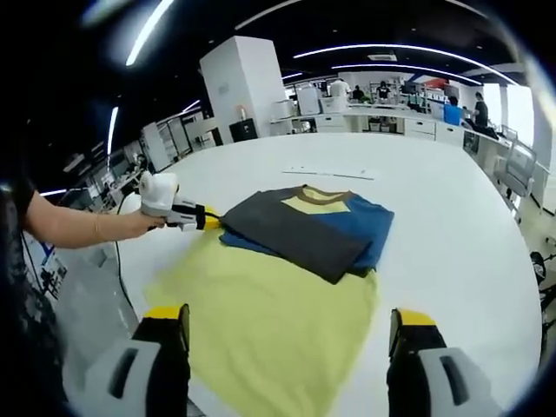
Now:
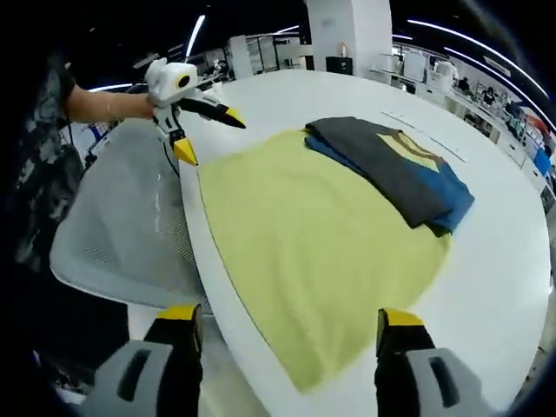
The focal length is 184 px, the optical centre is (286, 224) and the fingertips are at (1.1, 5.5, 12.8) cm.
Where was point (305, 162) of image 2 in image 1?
[225, 263]
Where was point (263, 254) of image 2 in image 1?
[219, 358]
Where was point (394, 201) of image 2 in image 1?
[310, 267]
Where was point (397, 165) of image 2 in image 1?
[305, 227]
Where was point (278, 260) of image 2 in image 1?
[232, 360]
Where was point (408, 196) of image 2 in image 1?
[322, 255]
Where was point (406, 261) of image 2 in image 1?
[338, 318]
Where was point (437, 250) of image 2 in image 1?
[366, 290]
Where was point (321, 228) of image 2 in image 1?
[254, 321]
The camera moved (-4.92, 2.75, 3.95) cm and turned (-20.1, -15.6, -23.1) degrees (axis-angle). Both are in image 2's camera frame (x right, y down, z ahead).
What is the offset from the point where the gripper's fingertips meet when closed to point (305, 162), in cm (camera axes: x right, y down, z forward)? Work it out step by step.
Same point in image 1: (225, 263)
Lens distortion: too large to triangulate
Depth ≈ 28.5 cm
Right of the camera ≈ 3.0 cm
Down from the camera ≈ -9.9 cm
Offset = (right, down, depth) − fingertips = (3.0, -9.9, 28.5) − (1.1, 5.5, 12.8) = (1.9, -15.4, 15.7) cm
Between the fingers? no
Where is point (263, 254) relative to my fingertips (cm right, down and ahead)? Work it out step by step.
Same point in image 1: (219, 358)
Lens distortion: too large to triangulate
Depth ≈ 19.5 cm
Right of the camera = (x − centre x) × depth / focal length = (263 − 286) × 19.5 / 184 = -2.4 cm
Down from the camera = (y − centre y) × depth / focal length = (254 − 224) × 19.5 / 184 = 3.2 cm
Offset = (right, down, depth) − fingertips = (-2.4, 3.2, 19.5) − (1.1, 5.5, 12.8) = (-3.5, -2.3, 6.7) cm
Between the fingers? no
